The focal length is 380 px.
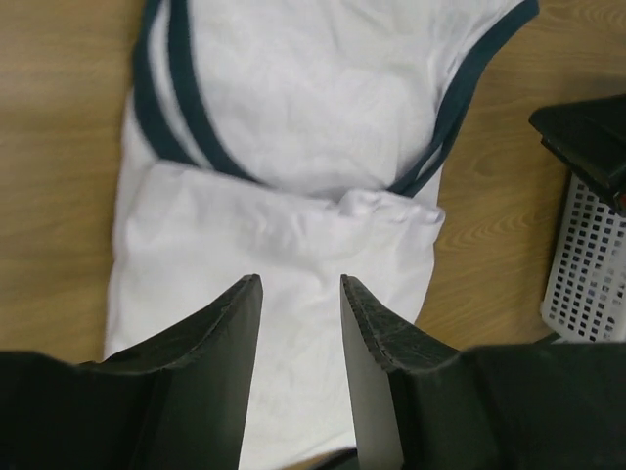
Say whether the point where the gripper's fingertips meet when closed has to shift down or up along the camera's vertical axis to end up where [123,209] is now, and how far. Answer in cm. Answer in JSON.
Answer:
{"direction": "up", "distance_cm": 3.4}

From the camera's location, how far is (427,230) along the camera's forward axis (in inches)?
13.30

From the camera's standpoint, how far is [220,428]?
0.09 meters

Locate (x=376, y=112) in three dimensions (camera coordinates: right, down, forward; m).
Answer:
(0.046, -0.098, 0.291)

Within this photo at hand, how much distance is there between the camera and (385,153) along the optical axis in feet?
1.00

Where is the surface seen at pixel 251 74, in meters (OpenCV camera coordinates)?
(-0.039, -0.101, 0.232)

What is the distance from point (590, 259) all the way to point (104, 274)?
0.49 metres

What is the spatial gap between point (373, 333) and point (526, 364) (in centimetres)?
5.5

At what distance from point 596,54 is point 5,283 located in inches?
23.24

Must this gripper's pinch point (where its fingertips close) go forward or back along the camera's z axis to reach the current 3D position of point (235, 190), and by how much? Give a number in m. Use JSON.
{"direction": "forward", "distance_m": 0.093}

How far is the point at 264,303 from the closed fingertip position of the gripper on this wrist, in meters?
0.13

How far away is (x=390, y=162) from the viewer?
1.013ft

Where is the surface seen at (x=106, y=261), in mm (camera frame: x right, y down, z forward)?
(-120, 12, 217)

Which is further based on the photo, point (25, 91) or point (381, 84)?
point (381, 84)

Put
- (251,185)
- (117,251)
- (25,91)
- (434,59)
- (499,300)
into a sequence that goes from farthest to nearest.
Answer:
(499,300)
(434,59)
(251,185)
(117,251)
(25,91)

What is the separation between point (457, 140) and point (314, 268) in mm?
182

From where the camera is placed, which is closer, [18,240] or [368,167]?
[18,240]

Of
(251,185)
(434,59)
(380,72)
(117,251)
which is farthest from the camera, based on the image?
(434,59)

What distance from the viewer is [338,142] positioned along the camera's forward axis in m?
0.28

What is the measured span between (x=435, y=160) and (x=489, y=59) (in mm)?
103

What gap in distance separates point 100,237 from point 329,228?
0.15 metres

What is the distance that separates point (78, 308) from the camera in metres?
0.21

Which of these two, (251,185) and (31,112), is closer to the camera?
(31,112)

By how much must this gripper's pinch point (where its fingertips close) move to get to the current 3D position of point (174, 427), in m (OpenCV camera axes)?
(-0.017, 0.013, -0.089)

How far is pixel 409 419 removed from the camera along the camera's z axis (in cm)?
5.4

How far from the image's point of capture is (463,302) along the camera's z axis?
41.5 centimetres

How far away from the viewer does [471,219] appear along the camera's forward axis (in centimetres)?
38.7
